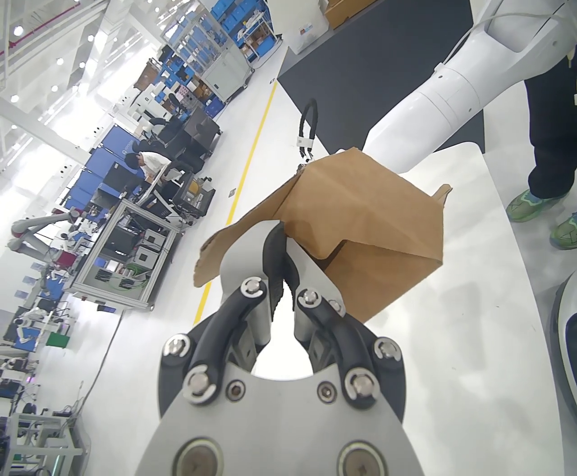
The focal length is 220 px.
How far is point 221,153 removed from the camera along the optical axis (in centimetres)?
388.3

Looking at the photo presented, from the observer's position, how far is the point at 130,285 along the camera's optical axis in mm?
2609

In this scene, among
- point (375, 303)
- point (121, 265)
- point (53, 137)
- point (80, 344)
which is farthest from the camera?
point (53, 137)

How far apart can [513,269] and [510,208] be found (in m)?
0.864

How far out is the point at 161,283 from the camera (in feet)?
9.451

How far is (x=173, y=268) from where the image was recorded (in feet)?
9.324

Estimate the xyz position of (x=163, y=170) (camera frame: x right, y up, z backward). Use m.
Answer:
(-1.511, 0.895, -2.714)

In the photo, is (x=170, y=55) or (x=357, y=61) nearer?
(x=357, y=61)

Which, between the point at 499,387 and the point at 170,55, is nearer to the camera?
the point at 499,387

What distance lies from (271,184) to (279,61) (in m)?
3.888

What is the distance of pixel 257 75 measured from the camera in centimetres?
502.1

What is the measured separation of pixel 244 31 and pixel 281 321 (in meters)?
7.646

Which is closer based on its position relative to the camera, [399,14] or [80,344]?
[399,14]

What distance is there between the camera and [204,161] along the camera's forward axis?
4314 millimetres

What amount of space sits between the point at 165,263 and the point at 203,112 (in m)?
3.176

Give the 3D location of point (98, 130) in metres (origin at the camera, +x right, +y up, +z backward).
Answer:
(-5.454, 3.279, -6.064)

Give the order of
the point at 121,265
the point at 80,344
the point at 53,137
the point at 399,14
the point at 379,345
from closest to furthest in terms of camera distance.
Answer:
the point at 379,345
the point at 399,14
the point at 121,265
the point at 80,344
the point at 53,137

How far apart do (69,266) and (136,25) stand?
714.4 centimetres

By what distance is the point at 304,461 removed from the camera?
49 mm

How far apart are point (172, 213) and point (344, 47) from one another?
9.455 ft

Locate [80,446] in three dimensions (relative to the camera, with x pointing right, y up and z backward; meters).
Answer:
(-2.499, -2.560, -2.300)

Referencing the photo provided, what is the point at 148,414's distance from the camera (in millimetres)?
1828

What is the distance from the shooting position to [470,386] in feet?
1.051
